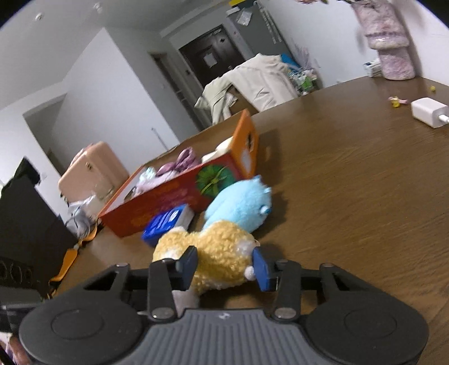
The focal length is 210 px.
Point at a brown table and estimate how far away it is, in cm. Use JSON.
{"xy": [351, 196], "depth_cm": 18.4}
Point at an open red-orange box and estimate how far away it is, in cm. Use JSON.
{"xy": [168, 196], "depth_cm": 30.8}
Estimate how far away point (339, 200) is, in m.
0.19
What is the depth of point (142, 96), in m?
2.48
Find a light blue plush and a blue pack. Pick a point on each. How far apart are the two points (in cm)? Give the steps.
Light blue plush: pixel (241, 202), depth: about 21.2 cm
Blue pack: pixel (168, 222), depth: about 28.6 cm
Difference across the image: about 10.0 cm
Depth difference = 28.6 - 21.2 = 7.4 cm
Total distance = sqrt(difference across the image^2 + depth difference^2) = sqrt(10.0^2 + 7.4^2) = 12.4 cm
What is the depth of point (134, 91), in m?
2.44
